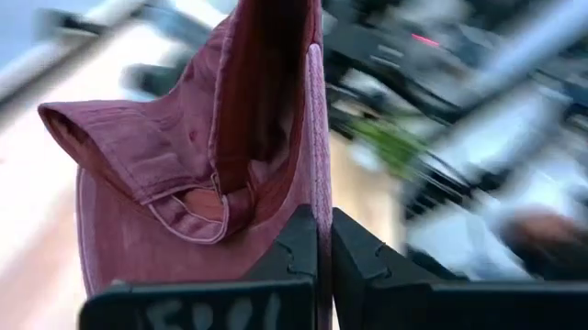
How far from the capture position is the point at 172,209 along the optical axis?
0.591 ft

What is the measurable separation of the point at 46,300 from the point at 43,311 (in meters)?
0.01

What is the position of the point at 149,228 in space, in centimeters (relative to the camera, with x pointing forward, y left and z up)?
(17.8, 8.8, -3.6)

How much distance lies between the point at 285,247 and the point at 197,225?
0.388 ft

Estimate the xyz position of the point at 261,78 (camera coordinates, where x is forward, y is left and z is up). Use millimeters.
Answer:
(160, 19, 49)

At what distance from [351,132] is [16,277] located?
66.4cm

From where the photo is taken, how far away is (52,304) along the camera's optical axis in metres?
0.34

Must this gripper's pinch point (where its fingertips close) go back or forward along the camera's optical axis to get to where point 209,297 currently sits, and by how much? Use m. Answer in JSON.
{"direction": "back", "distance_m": 0.074}

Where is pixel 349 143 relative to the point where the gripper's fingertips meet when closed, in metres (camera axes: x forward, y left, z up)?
(0.651, -0.125, 0.083)

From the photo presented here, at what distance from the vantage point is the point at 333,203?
2.060 feet

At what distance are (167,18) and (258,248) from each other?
2.228 ft

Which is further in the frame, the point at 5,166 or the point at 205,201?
the point at 5,166

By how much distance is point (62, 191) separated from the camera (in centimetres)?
40.3

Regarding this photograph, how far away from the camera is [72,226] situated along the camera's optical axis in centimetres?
38.8

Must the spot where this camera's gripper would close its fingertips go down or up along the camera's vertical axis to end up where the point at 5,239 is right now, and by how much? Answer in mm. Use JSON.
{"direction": "down", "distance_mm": 66}

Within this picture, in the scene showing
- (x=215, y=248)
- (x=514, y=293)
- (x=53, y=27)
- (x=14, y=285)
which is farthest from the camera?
(x=53, y=27)

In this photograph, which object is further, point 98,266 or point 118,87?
point 118,87

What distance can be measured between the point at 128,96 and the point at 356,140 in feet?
1.72

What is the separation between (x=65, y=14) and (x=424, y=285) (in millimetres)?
735

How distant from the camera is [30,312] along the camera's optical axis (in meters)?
0.33

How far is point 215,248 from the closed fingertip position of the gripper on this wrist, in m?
0.09

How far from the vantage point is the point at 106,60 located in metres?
0.54

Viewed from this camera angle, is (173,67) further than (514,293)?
Yes

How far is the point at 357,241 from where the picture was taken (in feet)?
0.25

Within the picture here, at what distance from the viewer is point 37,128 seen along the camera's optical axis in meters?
0.43

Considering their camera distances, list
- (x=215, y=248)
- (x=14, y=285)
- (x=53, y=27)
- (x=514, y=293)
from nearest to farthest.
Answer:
(x=514, y=293), (x=215, y=248), (x=14, y=285), (x=53, y=27)

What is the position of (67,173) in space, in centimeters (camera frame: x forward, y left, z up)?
(41.7, 32.4, -0.8)
